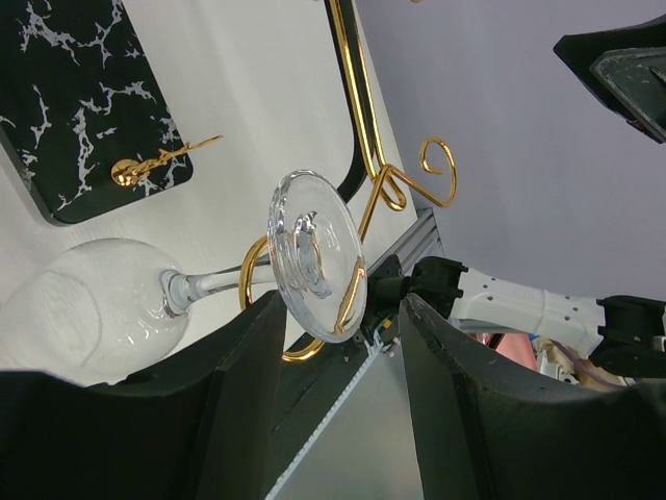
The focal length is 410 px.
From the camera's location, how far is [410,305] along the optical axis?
0.426 feet

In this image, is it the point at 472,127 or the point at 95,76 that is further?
the point at 472,127

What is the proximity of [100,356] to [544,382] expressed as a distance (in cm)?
36.5

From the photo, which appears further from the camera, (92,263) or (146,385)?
(92,263)

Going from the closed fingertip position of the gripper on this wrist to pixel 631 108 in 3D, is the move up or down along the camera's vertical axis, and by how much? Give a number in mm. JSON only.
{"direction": "up", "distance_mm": 117}

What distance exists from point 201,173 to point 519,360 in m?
1.008

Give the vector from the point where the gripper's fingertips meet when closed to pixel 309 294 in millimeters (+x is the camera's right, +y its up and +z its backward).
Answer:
(-12, 2, -10)

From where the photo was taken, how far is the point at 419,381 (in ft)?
0.366

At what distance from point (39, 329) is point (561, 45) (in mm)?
464

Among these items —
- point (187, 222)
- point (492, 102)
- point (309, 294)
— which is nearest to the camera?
point (309, 294)

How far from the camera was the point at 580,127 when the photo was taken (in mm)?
683

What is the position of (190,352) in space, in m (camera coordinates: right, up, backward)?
(-0.033, -0.023, -0.090)

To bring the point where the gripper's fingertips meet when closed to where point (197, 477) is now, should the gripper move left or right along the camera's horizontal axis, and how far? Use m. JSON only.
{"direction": "left", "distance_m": 0.025}

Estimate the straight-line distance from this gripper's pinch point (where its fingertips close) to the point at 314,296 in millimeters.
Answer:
16

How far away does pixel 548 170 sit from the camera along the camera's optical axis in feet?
2.423

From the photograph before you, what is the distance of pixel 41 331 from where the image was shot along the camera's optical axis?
30.8 centimetres

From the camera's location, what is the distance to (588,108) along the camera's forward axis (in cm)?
66.2

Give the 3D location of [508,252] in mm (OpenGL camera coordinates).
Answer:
(358, -4, -855)

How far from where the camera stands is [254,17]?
1.720 feet

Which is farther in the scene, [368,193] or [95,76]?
[368,193]

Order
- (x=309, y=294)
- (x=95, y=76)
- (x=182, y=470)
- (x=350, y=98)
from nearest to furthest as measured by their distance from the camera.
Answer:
(x=182, y=470) → (x=309, y=294) → (x=350, y=98) → (x=95, y=76)

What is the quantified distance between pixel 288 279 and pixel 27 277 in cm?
26.8

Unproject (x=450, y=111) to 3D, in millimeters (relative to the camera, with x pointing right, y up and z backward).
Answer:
(218, 271, -792)

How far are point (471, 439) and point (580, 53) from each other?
0.354 m

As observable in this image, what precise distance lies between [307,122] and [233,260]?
0.247m

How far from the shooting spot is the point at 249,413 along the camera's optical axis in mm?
97

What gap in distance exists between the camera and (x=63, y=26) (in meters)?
0.324
